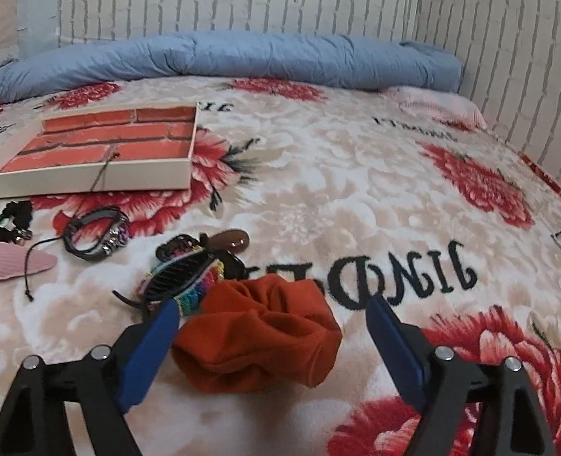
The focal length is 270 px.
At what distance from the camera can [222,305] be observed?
142mm

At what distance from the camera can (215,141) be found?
372 millimetres

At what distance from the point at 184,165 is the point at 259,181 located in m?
0.09

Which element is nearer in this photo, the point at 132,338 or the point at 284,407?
the point at 132,338

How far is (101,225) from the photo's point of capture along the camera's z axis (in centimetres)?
21.2

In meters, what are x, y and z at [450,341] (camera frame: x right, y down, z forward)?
(0.124, 0.083, 0.157)

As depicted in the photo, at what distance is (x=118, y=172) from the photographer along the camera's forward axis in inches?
9.19

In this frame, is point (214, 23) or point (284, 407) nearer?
point (284, 407)

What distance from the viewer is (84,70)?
60.4 centimetres

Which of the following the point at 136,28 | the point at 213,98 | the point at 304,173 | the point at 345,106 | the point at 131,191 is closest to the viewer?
the point at 131,191

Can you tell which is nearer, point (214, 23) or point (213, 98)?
point (213, 98)

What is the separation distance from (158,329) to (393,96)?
95.2cm

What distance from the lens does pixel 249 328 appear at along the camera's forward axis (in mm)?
98

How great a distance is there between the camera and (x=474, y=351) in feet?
0.49

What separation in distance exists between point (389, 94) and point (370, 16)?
24.33 inches

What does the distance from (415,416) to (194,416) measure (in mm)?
122

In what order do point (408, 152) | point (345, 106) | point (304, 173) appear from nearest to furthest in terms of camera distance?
1. point (304, 173)
2. point (408, 152)
3. point (345, 106)

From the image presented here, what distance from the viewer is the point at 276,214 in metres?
0.26

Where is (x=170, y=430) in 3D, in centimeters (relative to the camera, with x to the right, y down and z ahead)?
(-5.4, 10.3, 10.0)

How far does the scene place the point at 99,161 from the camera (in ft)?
0.94

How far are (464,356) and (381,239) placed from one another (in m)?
0.13

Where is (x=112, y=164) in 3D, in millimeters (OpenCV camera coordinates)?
(-165, -62, 225)

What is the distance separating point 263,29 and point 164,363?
4.290ft
